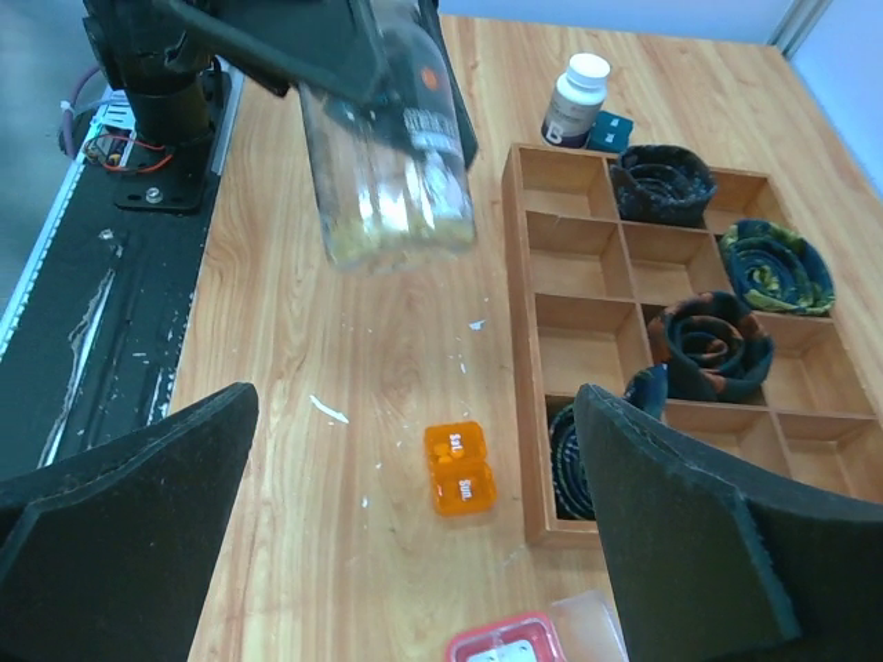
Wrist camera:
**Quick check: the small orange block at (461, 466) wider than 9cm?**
no

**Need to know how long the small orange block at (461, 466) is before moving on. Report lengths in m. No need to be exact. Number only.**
0.06

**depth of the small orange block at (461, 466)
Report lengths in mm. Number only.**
351

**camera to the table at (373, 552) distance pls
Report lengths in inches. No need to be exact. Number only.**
13

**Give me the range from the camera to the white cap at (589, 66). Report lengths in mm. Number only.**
507

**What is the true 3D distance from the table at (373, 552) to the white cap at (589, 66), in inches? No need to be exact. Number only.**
18

